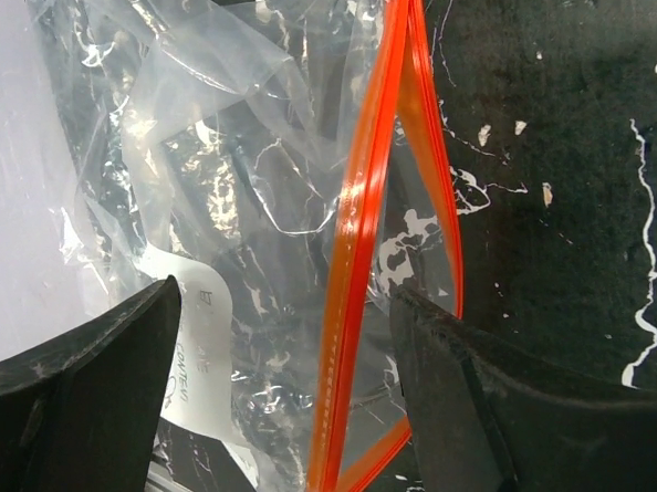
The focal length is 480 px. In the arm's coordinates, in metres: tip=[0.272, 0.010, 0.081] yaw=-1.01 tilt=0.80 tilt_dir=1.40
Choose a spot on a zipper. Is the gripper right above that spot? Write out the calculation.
Zipper: at (368, 216)
Spot straight below the gripper: (386, 228)
Gap right in the image ≈ 0.027 m (measured in the arm's xy plane; from this camera angle, the point appears left of the landing spot)
Gap up in the image ≈ 0.030 m
Image right, in the arm's axes = (cos(yaw), sin(yaw)) = (cos(-1.01), sin(-1.01)) = (0.532, -0.847)
Image up, in the arm's axes = (-sin(yaw), cos(yaw)) = (0.847, 0.532)
Move = gap right × image right + gap up × image up = 0.027 × (0.532, -0.847) + 0.030 × (0.847, 0.532) = (0.040, -0.007) m
New position = tip + move = (0.272, 0.010) + (0.040, -0.007) = (0.312, 0.003) m
Length of the move = √(0.040² + (-0.007)²) = 0.041 m
Lined up (within 0.02 m)? 0.041 ≥ 0.02, so no
